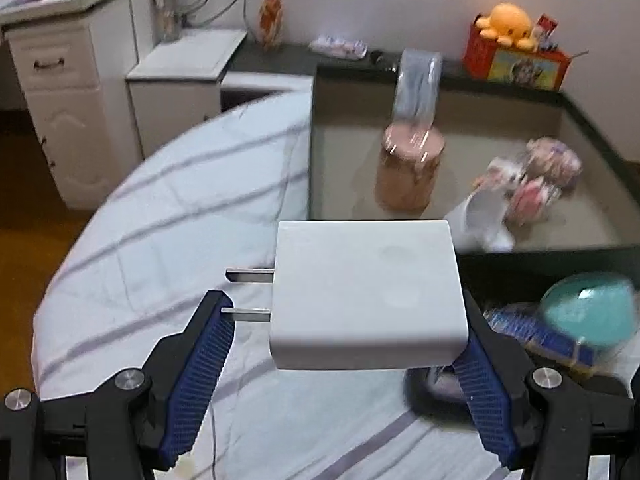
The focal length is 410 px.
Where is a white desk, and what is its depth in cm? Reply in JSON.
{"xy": [32, 12], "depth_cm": 77.7}
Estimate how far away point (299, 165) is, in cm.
34.7
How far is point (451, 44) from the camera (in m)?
1.395
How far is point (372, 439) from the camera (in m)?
0.178
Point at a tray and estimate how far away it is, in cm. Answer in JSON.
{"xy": [570, 262], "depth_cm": 22.1}
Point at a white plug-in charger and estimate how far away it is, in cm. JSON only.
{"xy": [367, 293], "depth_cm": 9.9}
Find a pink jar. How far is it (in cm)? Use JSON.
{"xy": [408, 169], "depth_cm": 28.4}
